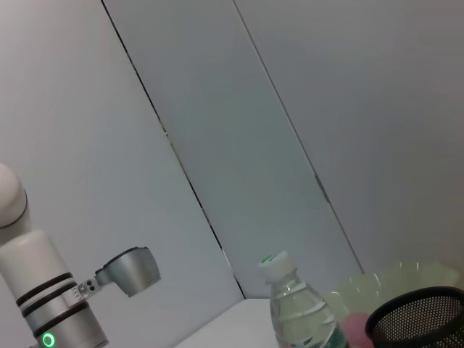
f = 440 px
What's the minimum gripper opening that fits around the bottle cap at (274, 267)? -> 3.1 centimeters
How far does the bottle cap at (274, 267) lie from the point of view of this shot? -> 39.7 centimeters
